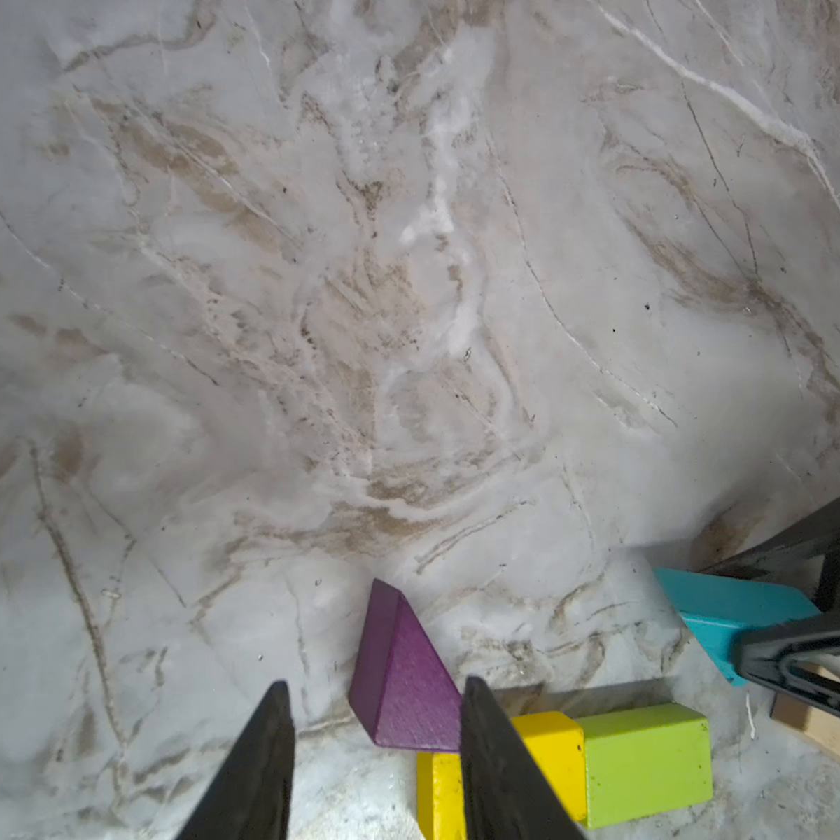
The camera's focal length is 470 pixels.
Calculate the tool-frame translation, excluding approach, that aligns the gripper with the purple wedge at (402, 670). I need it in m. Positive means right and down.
0.007, 0.034

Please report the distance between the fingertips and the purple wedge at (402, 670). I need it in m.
0.049

